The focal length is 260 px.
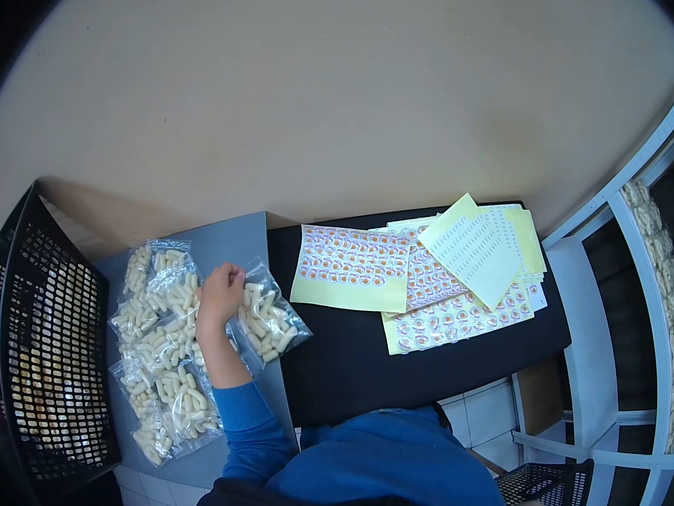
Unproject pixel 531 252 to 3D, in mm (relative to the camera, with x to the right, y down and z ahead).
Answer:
(456, -8, 486)

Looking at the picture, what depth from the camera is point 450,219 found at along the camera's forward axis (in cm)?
50.2

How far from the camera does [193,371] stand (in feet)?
1.136

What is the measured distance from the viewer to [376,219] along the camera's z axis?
54.3 cm

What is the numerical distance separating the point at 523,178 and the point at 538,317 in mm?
350

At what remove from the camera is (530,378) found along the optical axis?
0.852m

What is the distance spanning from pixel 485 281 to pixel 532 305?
0.449 feet

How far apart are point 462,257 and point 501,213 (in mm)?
170

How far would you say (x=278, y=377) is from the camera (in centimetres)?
34.8

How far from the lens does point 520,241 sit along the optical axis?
49.6cm

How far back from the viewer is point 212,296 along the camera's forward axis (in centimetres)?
30.1

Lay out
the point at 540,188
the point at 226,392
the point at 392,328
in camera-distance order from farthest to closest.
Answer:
1. the point at 540,188
2. the point at 392,328
3. the point at 226,392

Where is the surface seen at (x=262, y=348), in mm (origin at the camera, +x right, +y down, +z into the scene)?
(-114, 142, 359)

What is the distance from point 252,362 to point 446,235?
1.406 feet

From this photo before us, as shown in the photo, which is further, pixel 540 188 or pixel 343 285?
pixel 540 188

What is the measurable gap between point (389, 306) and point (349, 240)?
14.7 cm

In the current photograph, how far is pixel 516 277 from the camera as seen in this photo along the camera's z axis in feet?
1.516

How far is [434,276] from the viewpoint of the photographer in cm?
47.2

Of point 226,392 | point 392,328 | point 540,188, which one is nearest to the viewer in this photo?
point 226,392

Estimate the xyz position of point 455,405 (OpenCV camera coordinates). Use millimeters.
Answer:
(612, 795, 1083)

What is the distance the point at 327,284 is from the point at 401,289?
0.443 feet

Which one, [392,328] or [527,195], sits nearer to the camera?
[392,328]

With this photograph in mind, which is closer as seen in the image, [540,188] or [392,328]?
[392,328]
